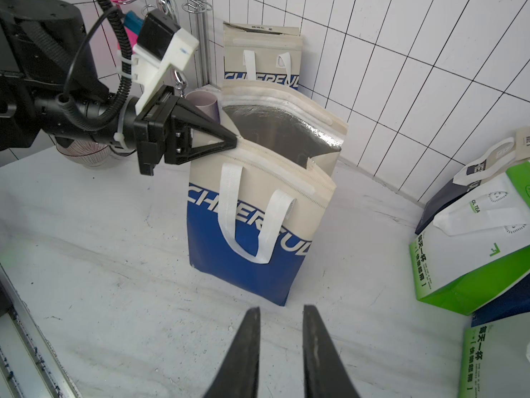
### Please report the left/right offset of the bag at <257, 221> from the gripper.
36 mm left

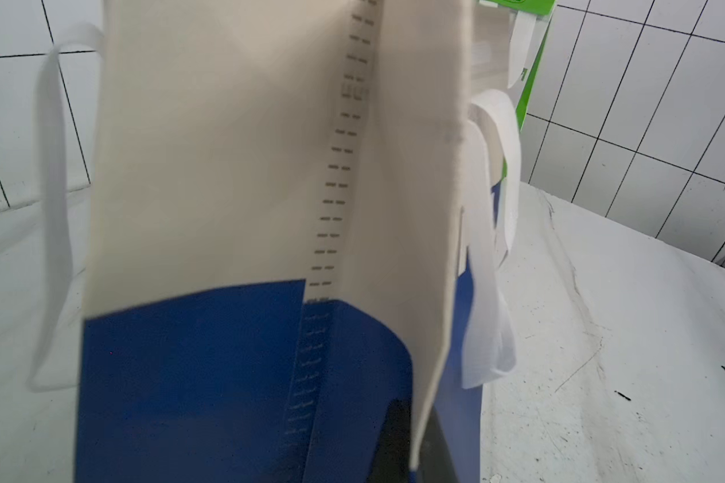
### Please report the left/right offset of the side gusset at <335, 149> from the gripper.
15 mm left

